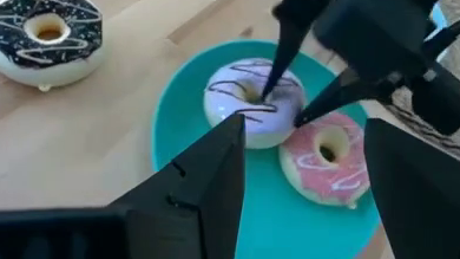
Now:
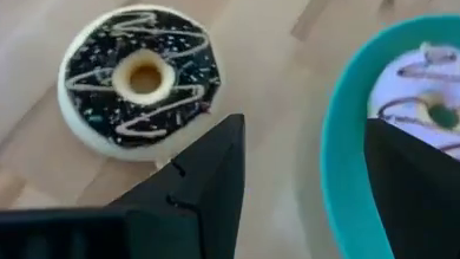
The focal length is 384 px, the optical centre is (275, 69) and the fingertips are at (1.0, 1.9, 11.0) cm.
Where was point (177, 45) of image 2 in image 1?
[77, 15]
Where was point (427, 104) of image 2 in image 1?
[242, 87]
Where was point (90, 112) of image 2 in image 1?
[1, 38]
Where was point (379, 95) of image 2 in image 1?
[214, 77]
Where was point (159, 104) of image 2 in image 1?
[53, 45]
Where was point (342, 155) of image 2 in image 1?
[177, 112]
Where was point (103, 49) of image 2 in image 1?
[24, 5]
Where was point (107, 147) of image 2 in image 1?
[7, 63]
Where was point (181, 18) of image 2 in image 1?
[86, 1]
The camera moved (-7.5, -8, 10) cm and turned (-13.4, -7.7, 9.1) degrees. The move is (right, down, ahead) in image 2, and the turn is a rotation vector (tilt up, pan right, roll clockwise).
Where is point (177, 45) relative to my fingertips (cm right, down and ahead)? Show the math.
Same point in image 1: (77, 15)
Lens distortion: small
With the camera's turn undone = (77, 15) rotated by (13.4, 7.7, -9.1) degrees = (117, -46)
Disparity in y = -46 - 45 = -91 px
Pixels from centre = -46 - 69 = -115 px
Depth = (focal length * move down - pixels from centre * move ahead) / disparity = (384 * (-8) - (-115) * 10) / (-91) = (-3072 - (-1150)) / (-91) = -1922 / (-91) = 21.1 cm
Right of the camera = (x - centre x) * depth / focal length = (177 - 275) * 21.1 / 384 = -5.4 cm
Down from the camera = (y - centre y) * depth / focal length = (45 - 69) * 21.1 / 384 = -1.3 cm
Offset = (right, down, depth) - fingertips = (-5.4, -1.3, 21.1) - (1.0, 1.9, 11.0) = (-6.4, -3.2, 10.1) cm
If I closed now, would that point be between the fingertips? no
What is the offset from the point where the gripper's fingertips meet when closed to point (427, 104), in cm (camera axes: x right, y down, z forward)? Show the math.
Same point in image 1: (242, 87)
Lens distortion: small
With the camera's turn undone = (242, 87) rotated by (13.4, 7.7, -9.1) degrees = (290, -2)
Disparity in x = 290 - 427 = -137 px
Pixels from centre = 290 - 275 = 15 px
Depth = (focal length * move right - pixels from centre * move ahead) / disparity = (384 * (-7.5) - 15 * 10) / (-137) = (-2880 - 150) / (-137) = -3030 / (-137) = 22.1 cm
Right of the camera = (x - centre x) * depth / focal length = (427 - 275) * 22.1 / 384 = 8.7 cm
Down from the camera = (y - centre y) * depth / focal length = (104 - 69) * 22.1 / 384 = 2.0 cm
Offset = (right, down, depth) - fingertips = (8.7, 2.0, 22.1) - (1.0, 1.9, 11.0) = (7.7, 0.1, 11.1) cm
If I closed now, would that point be between the fingertips? no
